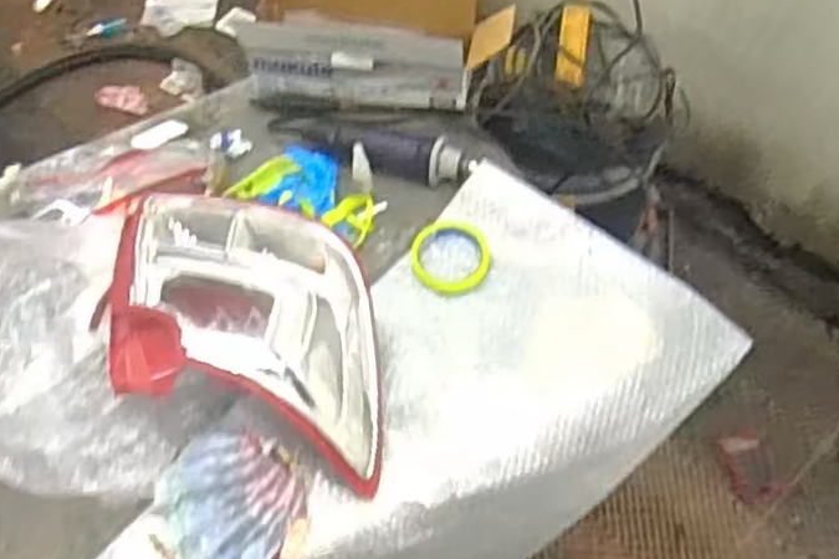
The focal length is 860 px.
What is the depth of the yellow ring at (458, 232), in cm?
107.4
